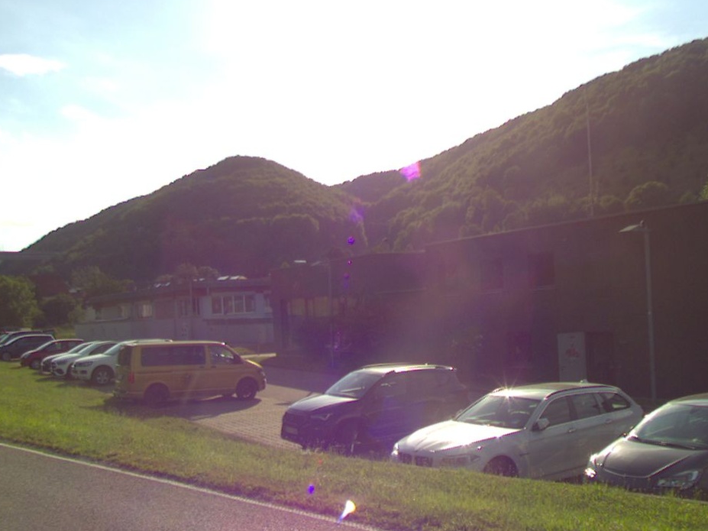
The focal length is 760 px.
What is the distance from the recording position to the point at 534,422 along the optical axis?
1139 cm

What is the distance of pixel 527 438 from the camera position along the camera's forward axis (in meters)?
11.1

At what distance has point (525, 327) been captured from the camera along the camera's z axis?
27.7m

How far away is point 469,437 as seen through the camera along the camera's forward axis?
439 inches

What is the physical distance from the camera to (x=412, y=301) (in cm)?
3304

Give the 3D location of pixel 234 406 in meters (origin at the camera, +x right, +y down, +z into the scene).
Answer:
(-3.77, 4.31, 23.79)

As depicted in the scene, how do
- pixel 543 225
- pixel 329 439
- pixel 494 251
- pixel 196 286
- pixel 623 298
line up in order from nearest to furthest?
pixel 329 439
pixel 623 298
pixel 543 225
pixel 494 251
pixel 196 286

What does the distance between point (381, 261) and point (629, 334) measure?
46.3ft

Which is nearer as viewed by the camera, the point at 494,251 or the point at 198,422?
the point at 198,422

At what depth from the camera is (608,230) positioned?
81.1 feet

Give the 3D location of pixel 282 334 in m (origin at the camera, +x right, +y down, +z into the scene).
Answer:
(-4.12, 3.87, 43.67)

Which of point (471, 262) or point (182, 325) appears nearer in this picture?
point (471, 262)

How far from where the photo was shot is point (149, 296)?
67738 mm

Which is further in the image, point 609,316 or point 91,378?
point 91,378

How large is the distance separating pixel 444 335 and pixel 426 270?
282 cm

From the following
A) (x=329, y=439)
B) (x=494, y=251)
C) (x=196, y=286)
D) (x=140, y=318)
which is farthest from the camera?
(x=140, y=318)

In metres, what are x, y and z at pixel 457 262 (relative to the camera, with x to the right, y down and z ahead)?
(4.20, -0.09, 30.99)

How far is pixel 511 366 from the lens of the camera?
28488 mm

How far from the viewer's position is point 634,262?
23.9 metres

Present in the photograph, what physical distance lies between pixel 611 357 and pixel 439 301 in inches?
300

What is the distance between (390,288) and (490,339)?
7.72m

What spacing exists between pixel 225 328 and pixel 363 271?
24205mm

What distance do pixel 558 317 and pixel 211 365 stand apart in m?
11.9
